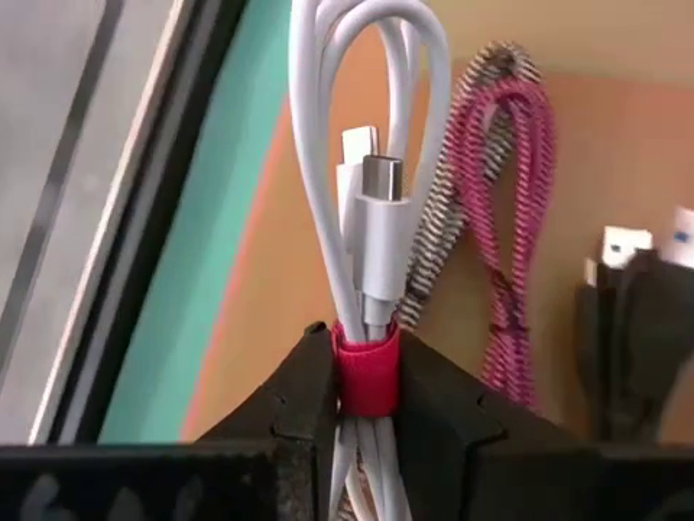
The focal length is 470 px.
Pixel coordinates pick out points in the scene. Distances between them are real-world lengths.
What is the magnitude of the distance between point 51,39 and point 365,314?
5.907 ft

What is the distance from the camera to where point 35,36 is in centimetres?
145.9

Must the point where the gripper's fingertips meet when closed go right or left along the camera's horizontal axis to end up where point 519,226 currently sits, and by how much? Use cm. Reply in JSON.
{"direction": "right", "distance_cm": 4.7}

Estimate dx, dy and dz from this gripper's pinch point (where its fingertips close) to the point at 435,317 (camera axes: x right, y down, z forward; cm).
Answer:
(2.5, -0.1, 4.5)

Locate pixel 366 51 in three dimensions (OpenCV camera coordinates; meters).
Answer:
(0.007, -0.076, 0.170)

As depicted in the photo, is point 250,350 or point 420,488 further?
point 250,350

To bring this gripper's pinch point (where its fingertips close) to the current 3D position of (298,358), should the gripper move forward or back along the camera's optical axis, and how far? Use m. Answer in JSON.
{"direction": "back", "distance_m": 0.023}

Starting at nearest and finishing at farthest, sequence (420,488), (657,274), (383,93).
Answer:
(420,488) → (657,274) → (383,93)

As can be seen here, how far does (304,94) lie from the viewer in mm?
79

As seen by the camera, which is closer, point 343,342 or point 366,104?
point 343,342

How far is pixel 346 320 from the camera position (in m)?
0.087

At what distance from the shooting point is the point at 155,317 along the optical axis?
18.5 centimetres

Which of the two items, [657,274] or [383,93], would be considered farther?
[383,93]

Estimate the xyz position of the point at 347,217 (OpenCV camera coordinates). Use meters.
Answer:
(0.000, -0.008, 0.090)

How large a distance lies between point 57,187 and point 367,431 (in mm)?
1554

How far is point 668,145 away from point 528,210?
0.157ft

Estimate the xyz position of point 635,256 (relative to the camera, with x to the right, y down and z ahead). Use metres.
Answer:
(0.076, -0.001, 0.127)

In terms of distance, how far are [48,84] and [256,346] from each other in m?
1.650

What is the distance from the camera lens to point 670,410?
0.134 metres

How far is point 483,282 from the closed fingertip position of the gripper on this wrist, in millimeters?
59

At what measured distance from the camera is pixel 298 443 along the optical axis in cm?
5.6

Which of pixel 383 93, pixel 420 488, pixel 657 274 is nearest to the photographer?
pixel 420 488

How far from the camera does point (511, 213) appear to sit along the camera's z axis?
15.0 cm

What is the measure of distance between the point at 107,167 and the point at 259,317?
1341mm

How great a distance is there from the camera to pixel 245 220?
180 mm

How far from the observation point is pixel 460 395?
0.237 feet

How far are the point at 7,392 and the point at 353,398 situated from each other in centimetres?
159.8
